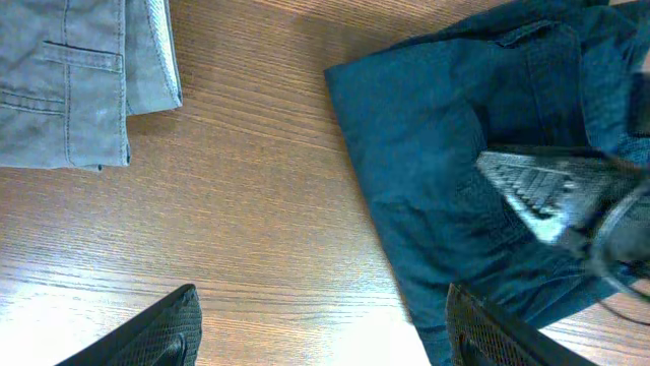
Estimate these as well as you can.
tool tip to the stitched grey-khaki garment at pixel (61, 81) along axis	0.155 metres.
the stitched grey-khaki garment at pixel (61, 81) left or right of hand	Left.
